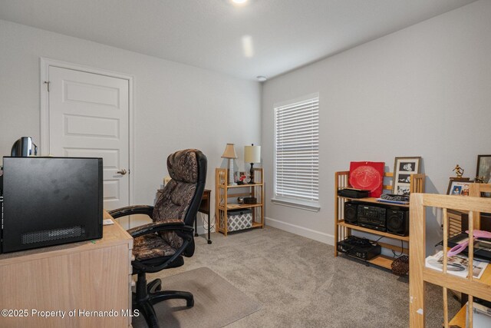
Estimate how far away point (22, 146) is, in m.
1.446
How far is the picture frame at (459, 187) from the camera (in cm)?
214.6
